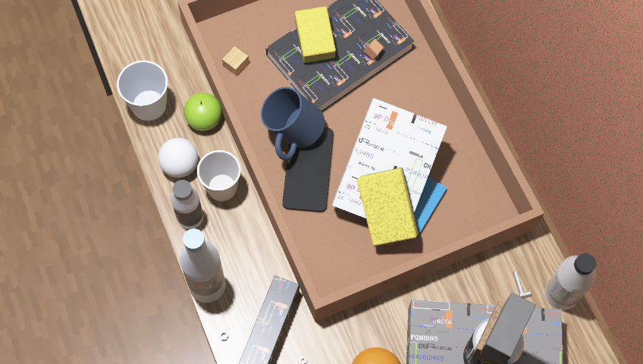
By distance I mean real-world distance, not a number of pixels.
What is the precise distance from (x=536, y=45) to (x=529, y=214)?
0.69 metres

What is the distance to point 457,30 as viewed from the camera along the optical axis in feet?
9.05

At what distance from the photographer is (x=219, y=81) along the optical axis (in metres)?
1.80

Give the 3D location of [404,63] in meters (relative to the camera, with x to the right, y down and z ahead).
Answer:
(0.147, -0.210, 1.904)

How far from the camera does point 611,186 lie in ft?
7.22

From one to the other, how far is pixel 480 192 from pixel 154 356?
3.269 feet

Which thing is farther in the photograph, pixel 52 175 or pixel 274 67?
pixel 52 175

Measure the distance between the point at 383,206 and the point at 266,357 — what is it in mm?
301

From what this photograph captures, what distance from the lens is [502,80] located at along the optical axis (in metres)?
2.58

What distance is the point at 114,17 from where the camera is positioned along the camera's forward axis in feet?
6.35

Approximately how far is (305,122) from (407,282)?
31.0cm

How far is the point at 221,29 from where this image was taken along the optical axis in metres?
1.93

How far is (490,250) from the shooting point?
1.78m

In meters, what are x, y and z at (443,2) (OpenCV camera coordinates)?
(0.315, -0.464, 2.787)

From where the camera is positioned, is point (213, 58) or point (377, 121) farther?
point (213, 58)

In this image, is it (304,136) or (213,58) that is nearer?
(304,136)

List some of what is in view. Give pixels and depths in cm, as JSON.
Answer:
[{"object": "cup", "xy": [144, 89], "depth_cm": 187.0}, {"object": "sponge", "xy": [315, 35], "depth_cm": 184.4}]

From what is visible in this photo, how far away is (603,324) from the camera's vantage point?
8.229 feet
